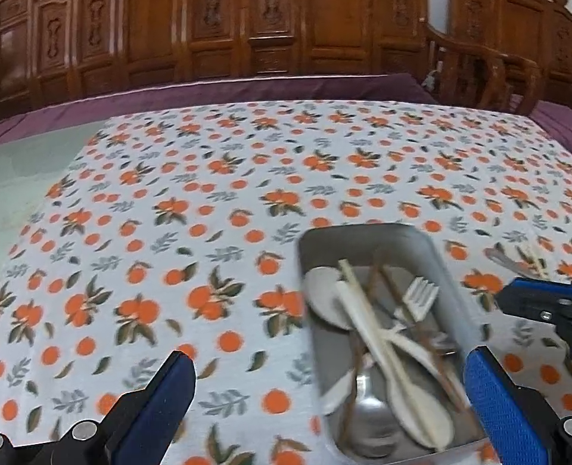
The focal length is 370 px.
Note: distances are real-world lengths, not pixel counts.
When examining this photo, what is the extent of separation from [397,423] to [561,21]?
5.946 feet

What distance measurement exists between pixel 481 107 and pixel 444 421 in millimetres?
886

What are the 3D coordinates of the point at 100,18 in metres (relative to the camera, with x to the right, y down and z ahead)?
(-0.762, -0.850, 1.145)

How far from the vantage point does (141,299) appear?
33.4 cm

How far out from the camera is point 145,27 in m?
1.18

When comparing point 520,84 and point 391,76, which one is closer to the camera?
point 520,84

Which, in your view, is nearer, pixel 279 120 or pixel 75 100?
pixel 279 120

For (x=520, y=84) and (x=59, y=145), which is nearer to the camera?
(x=59, y=145)

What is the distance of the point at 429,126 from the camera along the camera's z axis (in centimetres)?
64.2

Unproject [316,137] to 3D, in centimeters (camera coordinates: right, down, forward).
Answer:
(4.9, -15.8, 59.2)

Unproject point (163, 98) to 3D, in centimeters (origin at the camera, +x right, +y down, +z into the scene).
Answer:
(-41.6, -44.4, 111.9)

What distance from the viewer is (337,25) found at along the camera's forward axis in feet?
3.94

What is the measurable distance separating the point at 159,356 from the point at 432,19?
4.980ft

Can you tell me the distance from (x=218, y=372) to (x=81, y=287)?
18.8cm

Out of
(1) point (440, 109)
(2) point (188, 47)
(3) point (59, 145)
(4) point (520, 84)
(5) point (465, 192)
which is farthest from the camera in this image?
(2) point (188, 47)

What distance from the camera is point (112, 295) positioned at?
0.34 metres

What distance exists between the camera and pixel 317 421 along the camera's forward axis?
24.0 centimetres

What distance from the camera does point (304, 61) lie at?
4.122 feet

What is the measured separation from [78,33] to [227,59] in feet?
2.19

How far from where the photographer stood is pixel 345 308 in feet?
0.97

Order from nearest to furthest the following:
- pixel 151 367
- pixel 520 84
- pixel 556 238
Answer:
pixel 151 367, pixel 556 238, pixel 520 84

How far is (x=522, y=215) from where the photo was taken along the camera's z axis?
1.399ft
